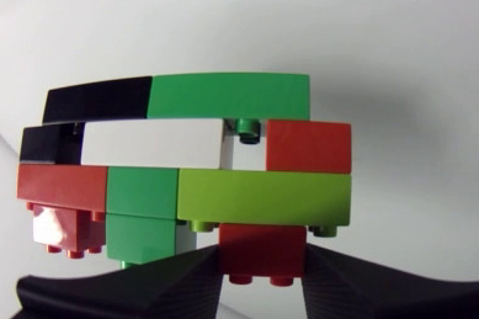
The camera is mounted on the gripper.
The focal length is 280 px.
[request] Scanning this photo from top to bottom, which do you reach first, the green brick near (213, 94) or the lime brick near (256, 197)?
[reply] the green brick
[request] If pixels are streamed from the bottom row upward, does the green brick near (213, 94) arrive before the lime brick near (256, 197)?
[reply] no
